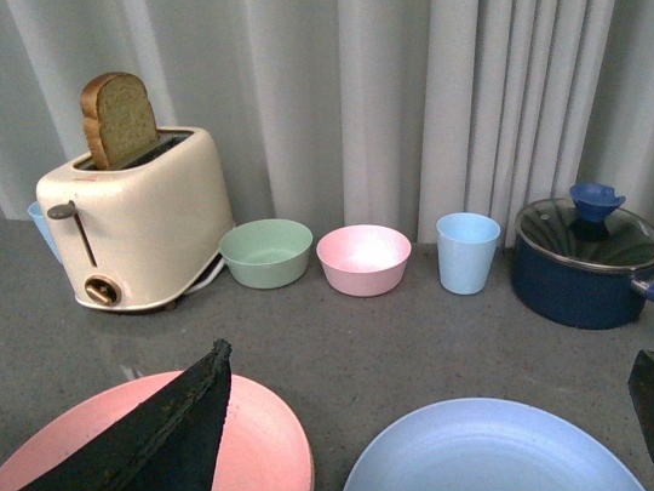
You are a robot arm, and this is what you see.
Sideways move to line up with the light blue plate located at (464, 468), please. Measure in inches. No need to be exact. Format: JSON Use signs: + is right.
Answer:
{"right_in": 2}
remaining gripper advance to the light blue plate in inches? No need to be exact. Format: JSON
Answer:
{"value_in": 7}
